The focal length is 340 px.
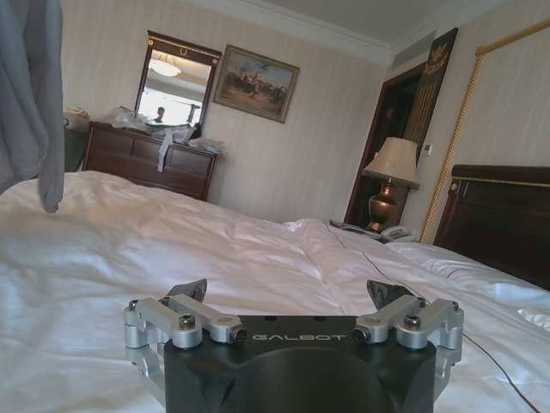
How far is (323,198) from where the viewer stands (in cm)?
393.7

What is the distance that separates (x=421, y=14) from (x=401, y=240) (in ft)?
7.130

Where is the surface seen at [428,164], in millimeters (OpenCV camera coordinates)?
(1204, -338, 2553)

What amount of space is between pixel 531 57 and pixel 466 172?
69.0cm

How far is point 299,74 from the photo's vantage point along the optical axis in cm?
368.8

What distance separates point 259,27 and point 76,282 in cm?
364.9

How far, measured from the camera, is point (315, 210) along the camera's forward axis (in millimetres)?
3948

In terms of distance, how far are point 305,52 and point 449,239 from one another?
259.0 centimetres

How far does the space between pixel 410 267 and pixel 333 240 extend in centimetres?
36.0

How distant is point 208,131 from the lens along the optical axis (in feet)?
12.030

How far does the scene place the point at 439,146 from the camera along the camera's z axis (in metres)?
2.459

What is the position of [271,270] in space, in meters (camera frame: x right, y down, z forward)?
(0.003, 0.161, 0.878)

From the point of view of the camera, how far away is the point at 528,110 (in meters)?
1.764

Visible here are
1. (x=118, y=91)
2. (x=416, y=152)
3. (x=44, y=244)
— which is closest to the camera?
(x=44, y=244)

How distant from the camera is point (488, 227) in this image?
1.784 metres

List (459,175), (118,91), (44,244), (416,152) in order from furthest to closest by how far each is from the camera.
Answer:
1. (118,91)
2. (416,152)
3. (459,175)
4. (44,244)

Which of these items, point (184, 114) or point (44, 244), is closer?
point (44, 244)

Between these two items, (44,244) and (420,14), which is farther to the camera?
(420,14)

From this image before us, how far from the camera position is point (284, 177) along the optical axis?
384.7 cm

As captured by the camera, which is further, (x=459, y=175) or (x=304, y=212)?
(x=304, y=212)

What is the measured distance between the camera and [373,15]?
10.609 feet

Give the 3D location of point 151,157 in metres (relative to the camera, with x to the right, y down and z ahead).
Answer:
(-1.123, -0.490, 3.165)

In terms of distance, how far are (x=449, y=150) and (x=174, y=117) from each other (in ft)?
8.683
